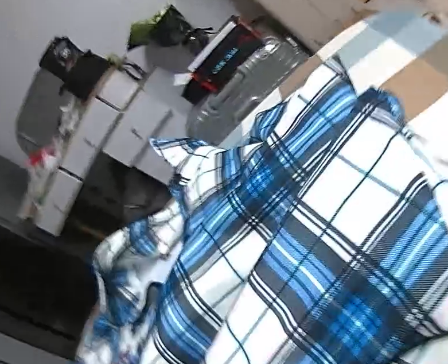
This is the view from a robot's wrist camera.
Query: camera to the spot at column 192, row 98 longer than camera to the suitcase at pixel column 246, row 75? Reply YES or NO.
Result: YES.
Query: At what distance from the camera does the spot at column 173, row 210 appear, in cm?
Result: About 45.8 cm.
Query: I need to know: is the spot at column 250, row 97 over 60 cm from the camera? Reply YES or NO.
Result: YES.
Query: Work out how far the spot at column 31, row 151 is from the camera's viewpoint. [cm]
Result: About 194.3 cm.
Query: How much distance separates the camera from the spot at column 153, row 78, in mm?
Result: About 1556 mm.
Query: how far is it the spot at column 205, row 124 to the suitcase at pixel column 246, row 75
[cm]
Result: About 22.7 cm.
